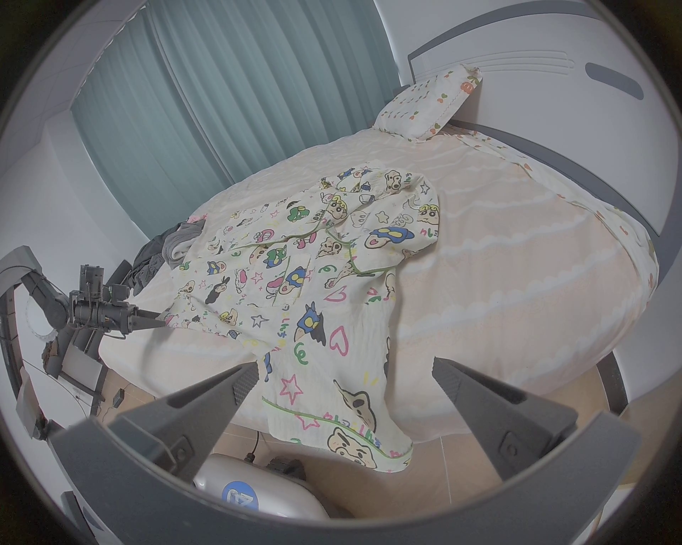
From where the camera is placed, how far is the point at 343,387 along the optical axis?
140 millimetres

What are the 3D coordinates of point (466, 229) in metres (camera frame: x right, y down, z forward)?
(0.172, -0.061, 0.218)

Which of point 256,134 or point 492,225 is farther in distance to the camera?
point 256,134

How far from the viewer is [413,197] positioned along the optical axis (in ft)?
0.928

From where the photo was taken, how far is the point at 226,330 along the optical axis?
0.237 metres

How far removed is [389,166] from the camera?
1.412 feet

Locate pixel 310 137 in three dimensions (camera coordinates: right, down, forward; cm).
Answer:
(-24.1, -113.2, 130.4)

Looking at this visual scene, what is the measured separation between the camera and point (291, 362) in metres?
0.171

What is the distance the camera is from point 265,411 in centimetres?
16.4

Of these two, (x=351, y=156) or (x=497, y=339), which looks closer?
(x=497, y=339)

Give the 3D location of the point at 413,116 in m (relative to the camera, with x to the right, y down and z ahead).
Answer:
(0.278, -0.596, 0.538)

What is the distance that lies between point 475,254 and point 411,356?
14.3cm

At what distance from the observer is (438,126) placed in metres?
0.506

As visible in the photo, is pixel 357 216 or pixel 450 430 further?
pixel 357 216

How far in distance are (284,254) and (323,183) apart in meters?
0.237

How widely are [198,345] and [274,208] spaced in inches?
15.47

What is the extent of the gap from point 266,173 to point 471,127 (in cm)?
113.7

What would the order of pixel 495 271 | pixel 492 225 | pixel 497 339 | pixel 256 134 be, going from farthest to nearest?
pixel 256 134 → pixel 492 225 → pixel 495 271 → pixel 497 339

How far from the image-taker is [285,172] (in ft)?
2.760

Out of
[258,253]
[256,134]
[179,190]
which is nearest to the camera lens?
[258,253]

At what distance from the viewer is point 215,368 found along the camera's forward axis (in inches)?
7.95

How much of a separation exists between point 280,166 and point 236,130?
715 millimetres

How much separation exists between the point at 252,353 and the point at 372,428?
154 mm
